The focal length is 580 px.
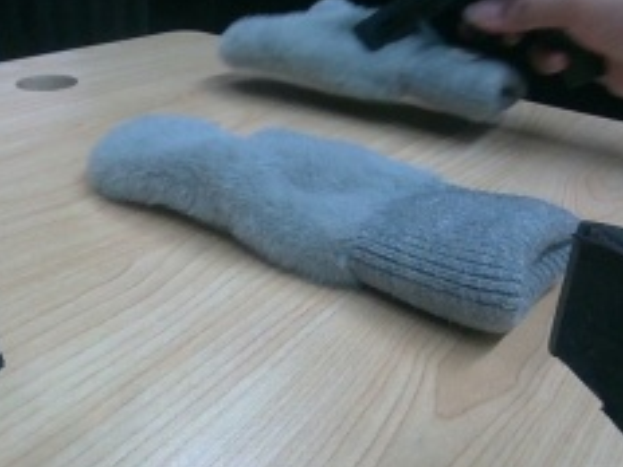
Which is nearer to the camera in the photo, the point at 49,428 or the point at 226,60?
the point at 49,428

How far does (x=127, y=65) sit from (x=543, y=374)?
1.440ft

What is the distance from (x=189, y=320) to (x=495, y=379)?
0.105 metres

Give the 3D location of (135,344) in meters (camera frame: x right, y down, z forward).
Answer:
(-0.060, 0.038, 0.194)

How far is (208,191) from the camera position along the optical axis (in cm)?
25.0

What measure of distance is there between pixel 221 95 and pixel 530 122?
233 mm

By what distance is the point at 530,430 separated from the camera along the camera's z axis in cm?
18.4

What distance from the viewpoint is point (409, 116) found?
0.444m

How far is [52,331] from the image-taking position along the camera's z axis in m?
0.193

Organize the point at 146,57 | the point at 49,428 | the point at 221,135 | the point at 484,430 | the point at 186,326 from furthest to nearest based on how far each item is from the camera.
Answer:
1. the point at 146,57
2. the point at 221,135
3. the point at 186,326
4. the point at 484,430
5. the point at 49,428

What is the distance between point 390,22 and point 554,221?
0.224m

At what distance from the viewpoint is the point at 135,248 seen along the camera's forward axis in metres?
0.247

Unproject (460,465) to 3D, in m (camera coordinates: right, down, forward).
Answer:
(0.040, 0.064, 0.169)

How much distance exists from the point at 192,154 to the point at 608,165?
270 millimetres

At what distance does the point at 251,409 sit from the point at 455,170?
229 millimetres

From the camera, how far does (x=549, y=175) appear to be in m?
0.368

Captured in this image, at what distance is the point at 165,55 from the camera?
1.849 feet

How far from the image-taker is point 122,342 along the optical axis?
0.635 feet

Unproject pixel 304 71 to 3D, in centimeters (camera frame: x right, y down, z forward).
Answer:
(-0.6, -11.8, 42.7)

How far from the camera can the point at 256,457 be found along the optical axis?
0.526ft

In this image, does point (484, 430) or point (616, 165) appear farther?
point (616, 165)

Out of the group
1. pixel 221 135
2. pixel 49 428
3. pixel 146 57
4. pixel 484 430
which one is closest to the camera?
pixel 49 428

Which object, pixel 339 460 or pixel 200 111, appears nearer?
pixel 339 460
